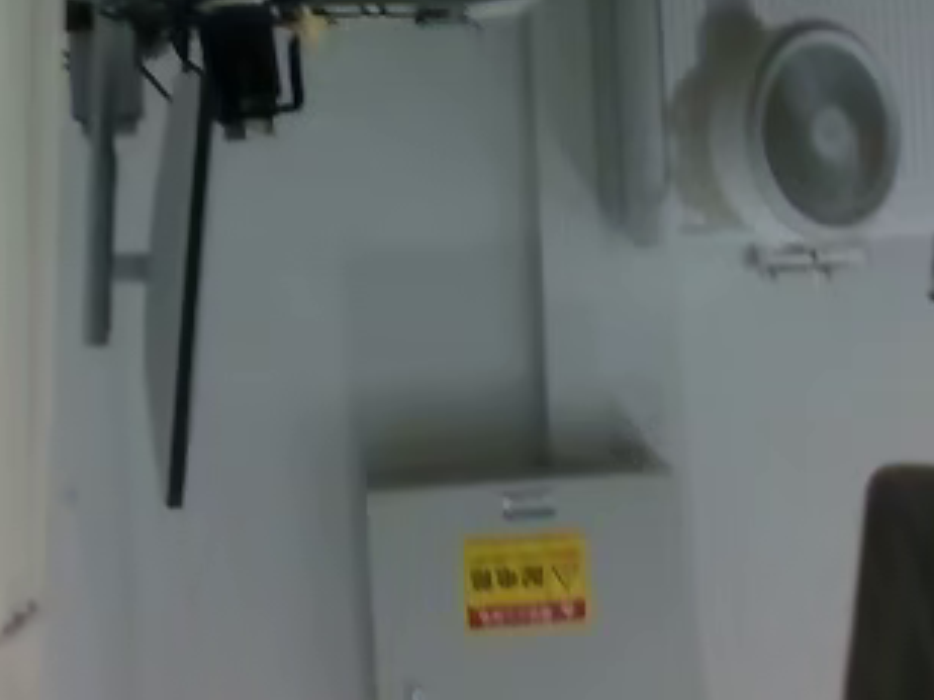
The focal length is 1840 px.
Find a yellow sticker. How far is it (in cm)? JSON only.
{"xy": [526, 580], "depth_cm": 233.3}
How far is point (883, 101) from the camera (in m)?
2.32
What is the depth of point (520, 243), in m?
2.39
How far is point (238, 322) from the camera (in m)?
2.31
